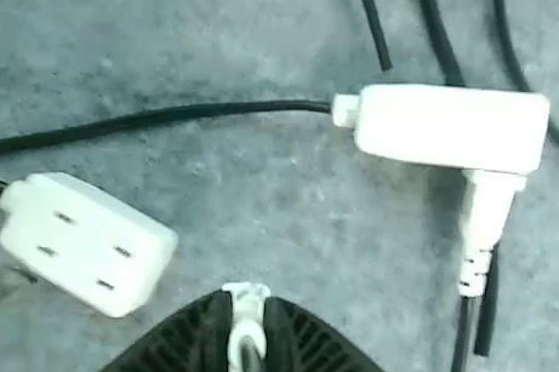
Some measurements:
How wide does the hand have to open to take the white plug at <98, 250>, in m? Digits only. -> 0.032
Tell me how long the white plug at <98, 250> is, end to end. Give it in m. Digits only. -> 0.057
